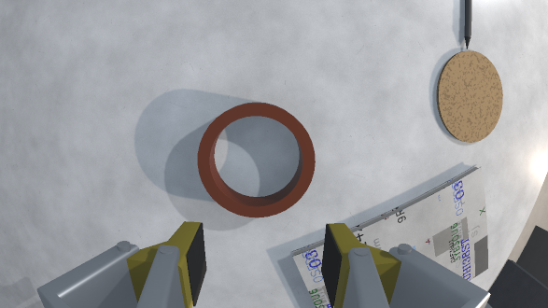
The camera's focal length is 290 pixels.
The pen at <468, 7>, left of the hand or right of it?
right
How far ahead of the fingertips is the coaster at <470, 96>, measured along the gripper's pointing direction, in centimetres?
15.1 centimetres
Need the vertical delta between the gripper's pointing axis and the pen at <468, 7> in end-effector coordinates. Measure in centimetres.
up 15.4 centimetres
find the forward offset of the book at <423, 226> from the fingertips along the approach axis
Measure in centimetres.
14.1 centimetres
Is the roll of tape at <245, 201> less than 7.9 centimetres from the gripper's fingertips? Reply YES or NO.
NO
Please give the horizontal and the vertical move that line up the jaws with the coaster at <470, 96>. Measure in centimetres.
right 21.0 centimetres, up 6.1 centimetres
